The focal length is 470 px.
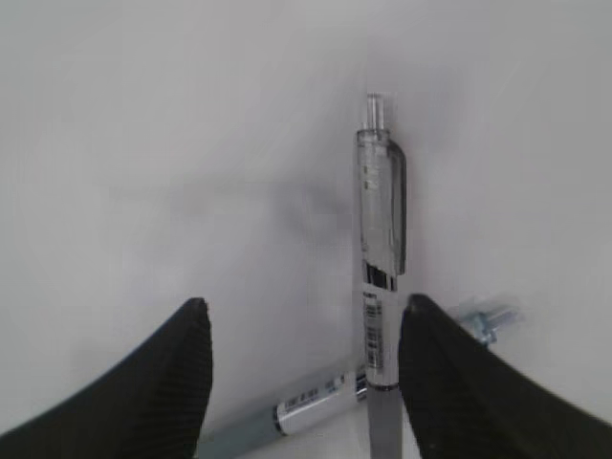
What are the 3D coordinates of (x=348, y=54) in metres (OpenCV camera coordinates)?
(0.013, -0.051, 0.153)

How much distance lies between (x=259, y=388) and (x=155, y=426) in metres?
0.111

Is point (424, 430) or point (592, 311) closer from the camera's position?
point (424, 430)

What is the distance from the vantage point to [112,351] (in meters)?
0.188

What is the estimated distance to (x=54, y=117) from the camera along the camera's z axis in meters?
0.167

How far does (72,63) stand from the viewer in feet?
0.533

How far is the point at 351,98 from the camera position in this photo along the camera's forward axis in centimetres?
15.5

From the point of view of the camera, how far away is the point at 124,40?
15.9 centimetres

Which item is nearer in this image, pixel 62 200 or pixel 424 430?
pixel 424 430

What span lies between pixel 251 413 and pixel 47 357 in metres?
0.086

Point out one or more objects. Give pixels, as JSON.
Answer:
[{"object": "clear grey pen", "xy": [381, 249]}]

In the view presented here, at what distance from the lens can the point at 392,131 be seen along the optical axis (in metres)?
0.157

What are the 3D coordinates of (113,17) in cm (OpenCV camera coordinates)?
(-6.5, -6.5, 15.8)

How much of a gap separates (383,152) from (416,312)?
0.199 feet

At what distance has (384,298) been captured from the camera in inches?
6.00

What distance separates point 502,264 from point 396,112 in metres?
0.065

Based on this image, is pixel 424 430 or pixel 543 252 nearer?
pixel 424 430

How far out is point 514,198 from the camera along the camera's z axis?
15.8 centimetres
